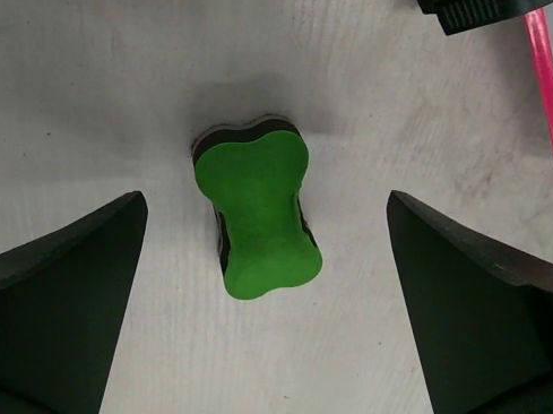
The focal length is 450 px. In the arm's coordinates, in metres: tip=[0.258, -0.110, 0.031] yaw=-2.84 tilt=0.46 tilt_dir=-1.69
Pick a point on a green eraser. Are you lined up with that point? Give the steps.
Green eraser: pixel (251, 165)
Going straight down, the gripper lands at: (262, 191)
Gap right in the picture ≈ -0.003 m
Gap up in the picture ≈ 0.009 m
Picture right, in the arm's axes = (cos(yaw), sin(yaw)) = (cos(-2.84), sin(-2.84)) = (-0.955, -0.297)
Picture up, in the arm's axes = (-sin(yaw), cos(yaw)) = (0.297, -0.955)
Move = gap right × picture right + gap up × picture up = -0.003 × (-0.955, -0.297) + 0.009 × (0.297, -0.955) = (0.006, -0.008) m
New position = tip + move = (0.258, -0.110) + (0.006, -0.008) = (0.264, -0.118) m
Distance to move = √(0.006² + (-0.008)²) = 0.010 m
Lined up (within 0.02 m)? 0.010 < 0.02, so yes
